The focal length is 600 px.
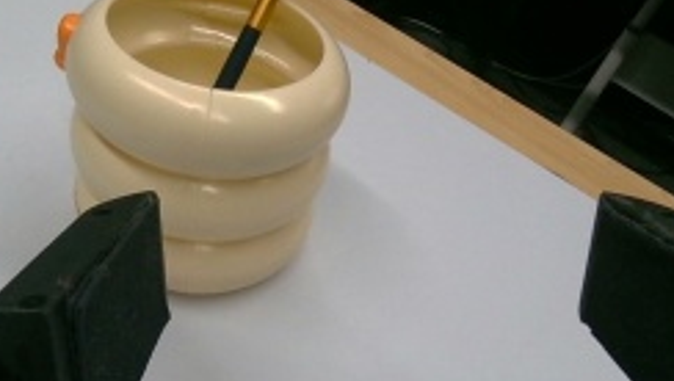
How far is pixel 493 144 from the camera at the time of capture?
0.390 metres

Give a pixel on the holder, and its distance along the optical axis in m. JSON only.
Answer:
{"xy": [203, 131], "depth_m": 0.193}

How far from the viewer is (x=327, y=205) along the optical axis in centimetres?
31.0

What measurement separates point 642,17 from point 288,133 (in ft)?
4.945

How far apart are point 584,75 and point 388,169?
1.762 metres

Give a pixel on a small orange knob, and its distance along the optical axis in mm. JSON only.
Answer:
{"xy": [67, 31], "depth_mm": 208}

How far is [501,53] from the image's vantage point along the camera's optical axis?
202.4 cm

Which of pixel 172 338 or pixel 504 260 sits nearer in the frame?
pixel 172 338

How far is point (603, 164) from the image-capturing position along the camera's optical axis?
0.451 meters

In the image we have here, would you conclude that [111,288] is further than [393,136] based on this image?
No

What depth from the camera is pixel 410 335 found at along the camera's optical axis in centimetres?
26.3

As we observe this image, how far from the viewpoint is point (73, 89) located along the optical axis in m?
0.203

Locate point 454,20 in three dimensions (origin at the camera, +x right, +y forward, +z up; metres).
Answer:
(0.386, 2.006, 0.560)

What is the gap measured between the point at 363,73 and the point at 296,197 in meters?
0.207

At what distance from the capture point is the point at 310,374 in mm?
237

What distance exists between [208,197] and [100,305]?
137 millimetres

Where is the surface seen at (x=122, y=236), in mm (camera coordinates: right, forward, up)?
(-30, 82, -6)

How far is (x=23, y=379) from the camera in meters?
0.065

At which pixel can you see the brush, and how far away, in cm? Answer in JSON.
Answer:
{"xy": [258, 6], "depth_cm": 23.7}

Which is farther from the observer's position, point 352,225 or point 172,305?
point 352,225
